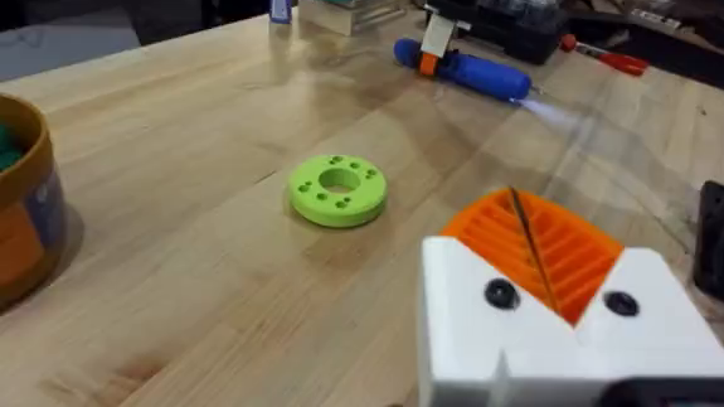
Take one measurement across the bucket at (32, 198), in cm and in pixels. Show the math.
Real size: about 12.0 cm
Edges: (33, 107), (33, 289)
Apparent size = 289 - 107 = 182 px
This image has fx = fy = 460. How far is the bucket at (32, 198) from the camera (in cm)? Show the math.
Depth = focal length * real size / apparent size = 460 * 12.0 / 182 = 30.3 cm
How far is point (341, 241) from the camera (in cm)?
38.9
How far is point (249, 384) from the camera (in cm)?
28.2
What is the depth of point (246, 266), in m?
0.352
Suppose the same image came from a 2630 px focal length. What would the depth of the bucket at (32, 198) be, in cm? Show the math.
Depth = focal length * real size / apparent size = 2630 * 12.0 / 182 = 173.4 cm
